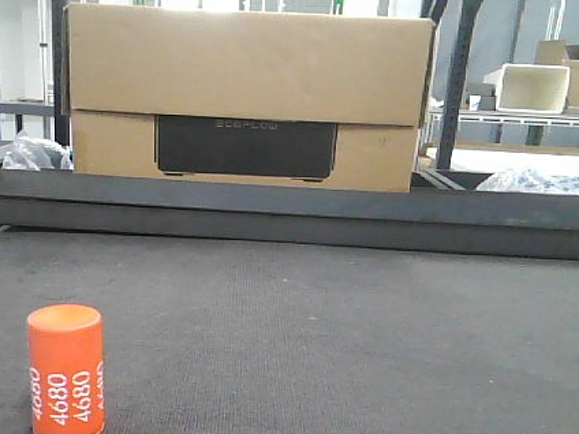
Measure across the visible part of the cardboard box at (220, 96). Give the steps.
Real span ≈ 47.7 cm
Endpoints: (70, 89), (423, 106)
Apparent span = sqrt((423 - 70)^2 + (106 - 89)^2) = 353 px
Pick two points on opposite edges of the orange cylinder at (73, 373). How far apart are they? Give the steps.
Real span ≈ 4.3 cm
Endpoints: (30, 375), (101, 373)
Apparent span = sqrt((101 - 30)^2 + (375 - 373)^2) = 71 px
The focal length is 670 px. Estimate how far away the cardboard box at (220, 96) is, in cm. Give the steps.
Depth = focal length * real span / apparent span = 670 * 47.7 / 353 = 90.5 cm
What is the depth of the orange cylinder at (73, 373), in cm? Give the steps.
Depth = focal length * real span / apparent span = 670 * 4.3 / 71 = 40.6 cm
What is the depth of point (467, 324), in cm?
65.3
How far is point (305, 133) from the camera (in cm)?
93.1
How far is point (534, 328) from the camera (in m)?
0.65
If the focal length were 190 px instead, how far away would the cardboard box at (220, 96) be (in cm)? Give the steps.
Depth = focal length * real span / apparent span = 190 * 47.7 / 353 = 25.7 cm
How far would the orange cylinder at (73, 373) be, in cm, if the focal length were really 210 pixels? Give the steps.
Depth = focal length * real span / apparent span = 210 * 4.3 / 71 = 12.7 cm
